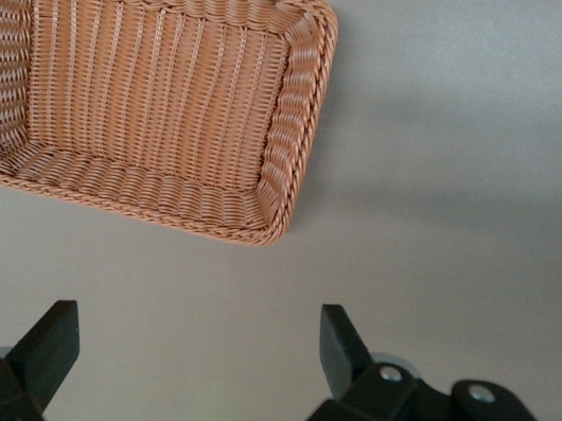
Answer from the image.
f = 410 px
**What movement along the gripper's own three axes takes its tips to the brown basket at pixel (x=303, y=113)? Roughly is fine. Reply in plain English.**
The move is 3 in to the right, 4 in up and 9 in forward.

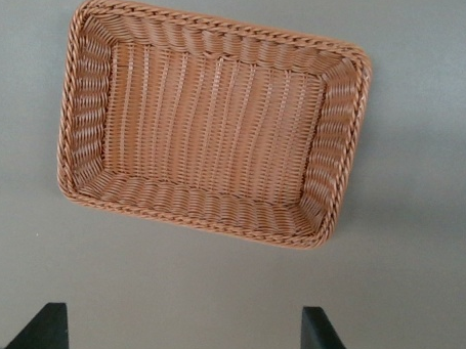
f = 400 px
**What movement along the gripper's own three axes takes its tips to the brown basket at pixel (x=83, y=102)? Roughly is fine. Reply in plain English.**
The move is 6 in to the left, 5 in up and 13 in forward.

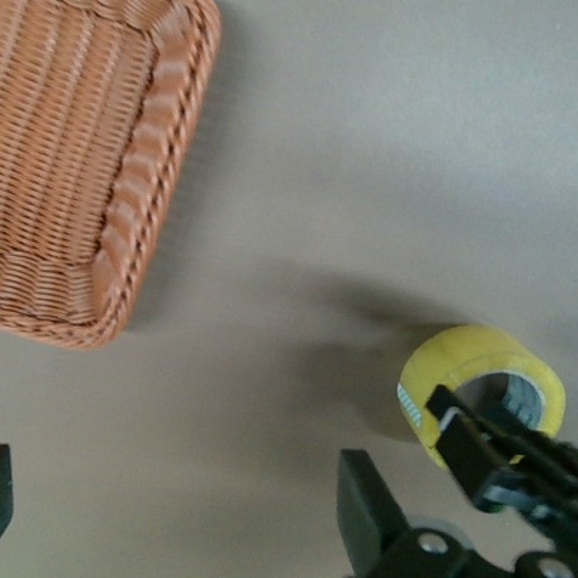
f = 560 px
**What movement along the gripper's own three axes takes its tips to the basket at pixel (x=162, y=135)? Roughly is fine. Reply in plain English.**
The move is 1 in to the left, 5 in up and 7 in forward.

